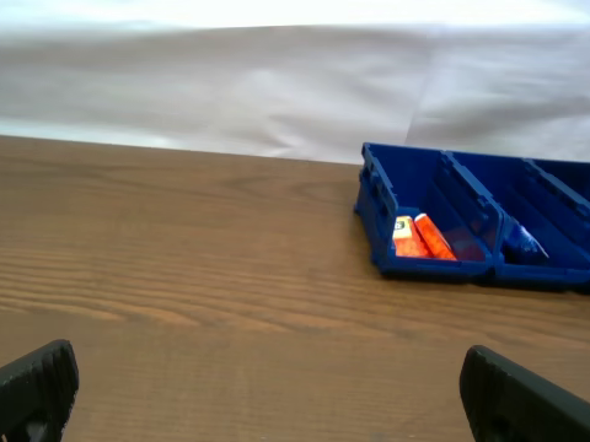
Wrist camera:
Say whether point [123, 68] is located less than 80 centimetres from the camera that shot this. Yes
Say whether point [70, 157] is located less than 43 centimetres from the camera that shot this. No
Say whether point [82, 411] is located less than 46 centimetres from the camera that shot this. Yes
